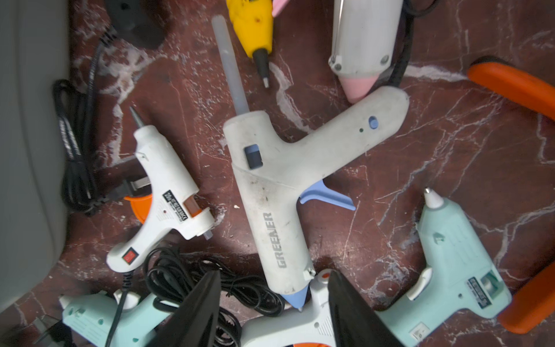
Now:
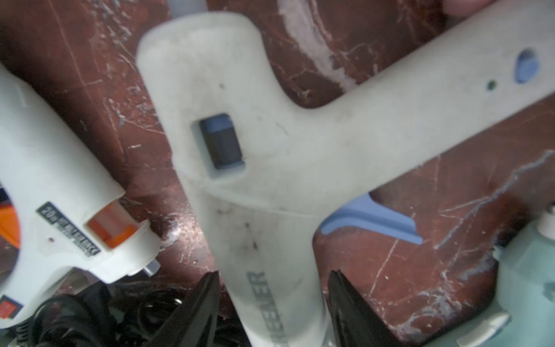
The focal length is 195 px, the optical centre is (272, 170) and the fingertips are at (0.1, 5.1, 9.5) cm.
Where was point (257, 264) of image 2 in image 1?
[267, 209]
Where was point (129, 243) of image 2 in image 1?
[201, 215]
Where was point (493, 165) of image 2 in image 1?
[397, 170]
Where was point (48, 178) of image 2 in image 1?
[171, 178]
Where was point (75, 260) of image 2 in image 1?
[174, 223]
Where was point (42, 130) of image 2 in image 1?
[171, 157]
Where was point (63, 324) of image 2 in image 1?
[165, 258]
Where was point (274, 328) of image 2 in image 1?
[276, 248]
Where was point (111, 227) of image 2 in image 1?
[192, 206]
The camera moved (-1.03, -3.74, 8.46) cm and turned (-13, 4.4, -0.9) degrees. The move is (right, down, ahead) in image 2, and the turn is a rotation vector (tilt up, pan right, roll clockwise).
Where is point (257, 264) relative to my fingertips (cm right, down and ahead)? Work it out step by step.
Match in image 1: (267, 209)
Lens distortion: small
Without the rotation = (267, 209) rotated by (13, -4.4, 0.9) degrees = (252, 164)
Shift in y = 164 - 264 = -100 px
Pixels from centre = 164 - 170 = -6 px
Depth = (focal length * move down - pixels from centre * move ahead) / shift = (195 * (-3.74) - (-6) * 8.46) / (-100) = (-729.3 - (-50.76)) / (-100) = -678.54 / (-100) = 6.8 cm
Right of the camera: about -0.5 cm
Down from the camera: about 3.0 cm
Offset = (right, down, depth) - fingertips = (-0.5, 3.0, 6.8) - (0.1, 5.1, 9.5) = (-0.6, -2.1, -2.7) cm
Between the fingers? no
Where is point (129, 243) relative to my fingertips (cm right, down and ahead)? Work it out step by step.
Match in image 1: (201, 215)
Lens distortion: small
Without the rotation = (201, 215) rotated by (13, -4.4, 0.9) degrees = (185, 169)
Shift in y = 169 - 243 = -74 px
Pixels from centre = 169 - 170 = -1 px
Depth = (focal length * move down - pixels from centre * move ahead) / shift = (195 * (-3.74) - (-1) * 8.46) / (-74) = (-729.3 - (-8.46)) / (-74) = -720.84 / (-74) = 9.7 cm
Right of the camera: about -7.1 cm
Down from the camera: about 3.4 cm
Offset = (right, down, depth) - fingertips = (-7.1, 3.4, 9.7) - (0.1, 5.1, 9.5) = (-7.2, -1.7, 0.2) cm
Between the fingers? no
